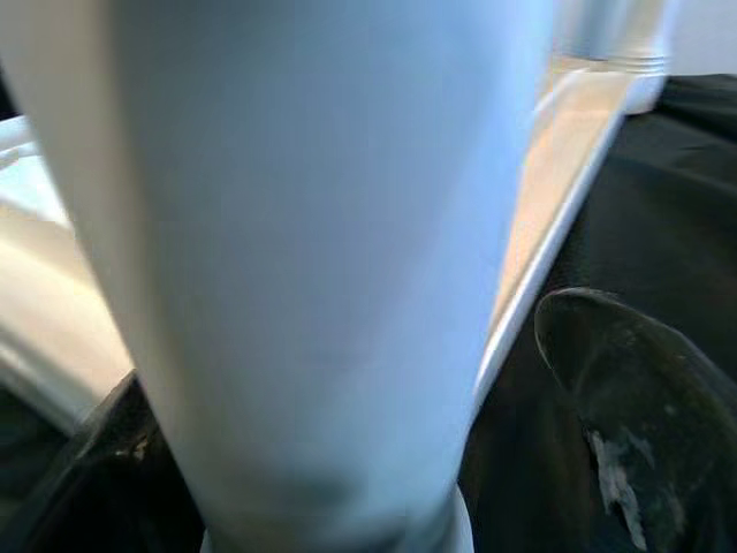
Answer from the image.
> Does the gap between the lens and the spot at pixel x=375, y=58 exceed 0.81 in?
Yes
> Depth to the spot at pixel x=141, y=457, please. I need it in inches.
2.4 in
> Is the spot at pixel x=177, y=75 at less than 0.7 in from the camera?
No
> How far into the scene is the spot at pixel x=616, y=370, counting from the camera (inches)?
2.9 in
